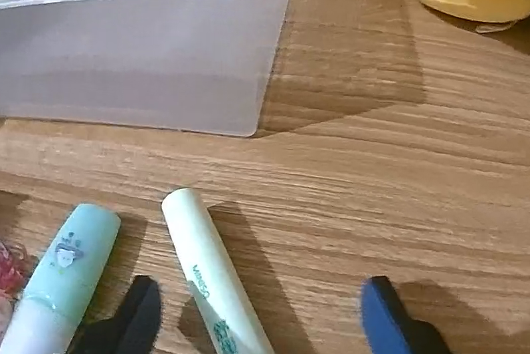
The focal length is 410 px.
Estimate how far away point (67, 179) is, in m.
0.170
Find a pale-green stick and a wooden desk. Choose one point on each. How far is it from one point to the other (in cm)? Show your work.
Pale-green stick: pixel (242, 345), depth ≈ 11.0 cm
Wooden desk: pixel (432, 155), depth ≈ 17.1 cm
Offset in the image plane ≈ 10.0 cm
Depth offset = 17.1 − 11.0 = 6.1 cm
Distance = √(offset in the image plane² + depth offset²) = √(10.0² + 6.1²) = 11.7 cm
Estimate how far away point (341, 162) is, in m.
0.170
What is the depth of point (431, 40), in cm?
23.0
